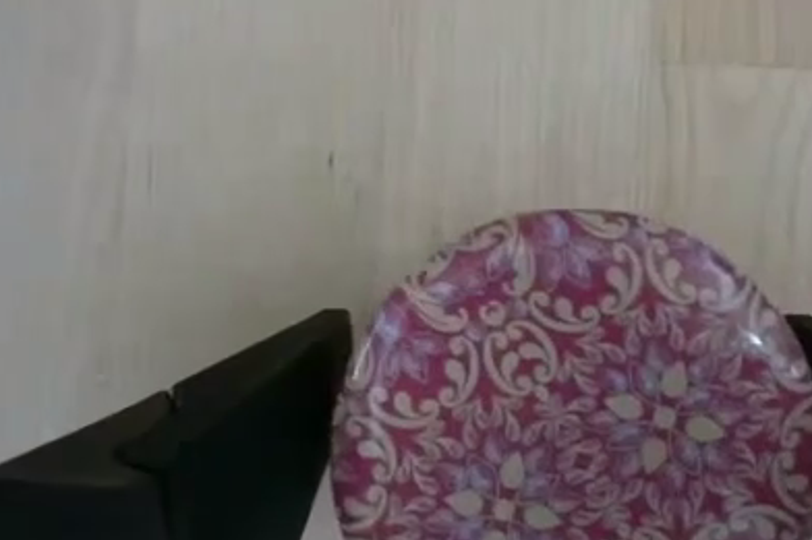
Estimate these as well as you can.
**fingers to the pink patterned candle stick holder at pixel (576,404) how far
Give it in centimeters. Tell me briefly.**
Around 2.9 cm, I'd say.

